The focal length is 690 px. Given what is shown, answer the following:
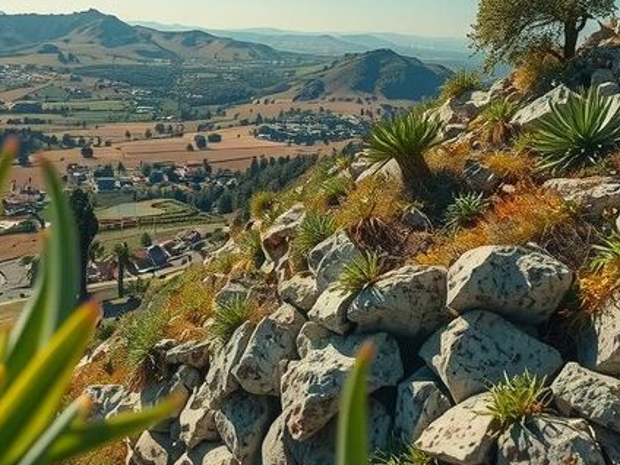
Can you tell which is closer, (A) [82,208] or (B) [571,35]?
(B) [571,35]

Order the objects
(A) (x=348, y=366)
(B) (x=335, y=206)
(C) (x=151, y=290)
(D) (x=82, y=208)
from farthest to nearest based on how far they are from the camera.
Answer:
1. (D) (x=82, y=208)
2. (C) (x=151, y=290)
3. (B) (x=335, y=206)
4. (A) (x=348, y=366)

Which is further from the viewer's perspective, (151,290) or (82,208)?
(82,208)

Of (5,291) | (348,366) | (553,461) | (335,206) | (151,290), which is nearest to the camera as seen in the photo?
(553,461)

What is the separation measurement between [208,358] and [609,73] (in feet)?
24.8

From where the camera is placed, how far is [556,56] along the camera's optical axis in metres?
12.4

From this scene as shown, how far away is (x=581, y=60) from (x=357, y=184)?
4.50 meters

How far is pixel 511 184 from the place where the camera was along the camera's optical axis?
29.9 feet

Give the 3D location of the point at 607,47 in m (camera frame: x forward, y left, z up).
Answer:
(11.92, -5.18, 3.24)

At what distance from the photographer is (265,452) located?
7.54m

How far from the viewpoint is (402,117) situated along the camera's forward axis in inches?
409

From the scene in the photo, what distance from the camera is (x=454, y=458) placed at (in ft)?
20.1

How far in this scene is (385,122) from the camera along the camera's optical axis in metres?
10.8

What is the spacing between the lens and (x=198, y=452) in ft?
27.4

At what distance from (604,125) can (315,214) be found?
4.16 metres

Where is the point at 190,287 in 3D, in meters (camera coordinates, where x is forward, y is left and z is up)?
(12.39, 2.15, -0.97)

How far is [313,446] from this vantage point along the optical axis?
7.17 meters

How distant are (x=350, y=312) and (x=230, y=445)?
6.72 feet

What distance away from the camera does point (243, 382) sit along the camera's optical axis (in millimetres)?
8051

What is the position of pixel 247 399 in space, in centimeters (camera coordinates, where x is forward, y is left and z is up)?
(817, 73, -194)

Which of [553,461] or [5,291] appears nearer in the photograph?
[553,461]

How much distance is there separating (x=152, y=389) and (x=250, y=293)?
191 cm

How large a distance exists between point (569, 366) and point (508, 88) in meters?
7.52
